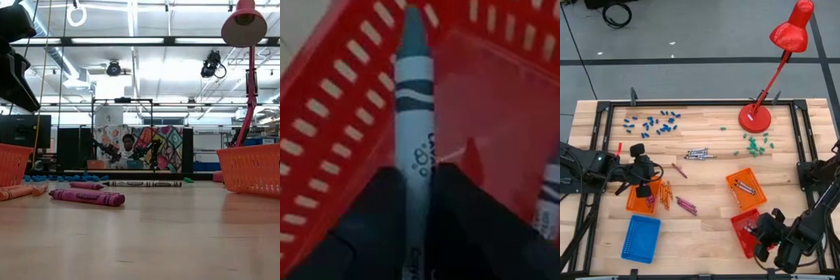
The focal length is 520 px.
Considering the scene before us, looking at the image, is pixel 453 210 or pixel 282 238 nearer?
pixel 453 210

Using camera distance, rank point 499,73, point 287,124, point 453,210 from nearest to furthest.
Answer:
point 453,210, point 287,124, point 499,73

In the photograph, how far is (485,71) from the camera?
0.186 meters

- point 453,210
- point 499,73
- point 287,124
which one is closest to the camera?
point 453,210

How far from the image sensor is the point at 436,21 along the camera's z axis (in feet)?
0.601

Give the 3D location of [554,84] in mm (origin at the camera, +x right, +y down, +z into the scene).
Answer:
(44, -19, 180)

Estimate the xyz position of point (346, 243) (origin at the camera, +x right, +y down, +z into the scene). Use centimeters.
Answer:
(-1.0, 1.4, 7.1)

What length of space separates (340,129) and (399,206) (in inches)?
3.46

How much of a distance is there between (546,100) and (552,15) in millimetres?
35

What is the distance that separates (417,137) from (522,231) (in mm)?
31

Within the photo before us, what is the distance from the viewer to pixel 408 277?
0.095 meters

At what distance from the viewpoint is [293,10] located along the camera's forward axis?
210mm

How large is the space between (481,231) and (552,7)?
0.092m

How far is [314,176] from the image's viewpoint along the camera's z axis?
17.0 cm

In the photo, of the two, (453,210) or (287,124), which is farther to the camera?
(287,124)

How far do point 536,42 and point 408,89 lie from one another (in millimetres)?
79

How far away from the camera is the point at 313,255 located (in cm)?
6.7

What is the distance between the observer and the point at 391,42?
0.547 feet

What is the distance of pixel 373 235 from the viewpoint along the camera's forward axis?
0.074 m

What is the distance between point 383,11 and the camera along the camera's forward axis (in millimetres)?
156

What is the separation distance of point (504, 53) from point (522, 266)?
0.417ft

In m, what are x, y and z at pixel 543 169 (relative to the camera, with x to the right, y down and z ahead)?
(0.039, 0.009, 0.175)
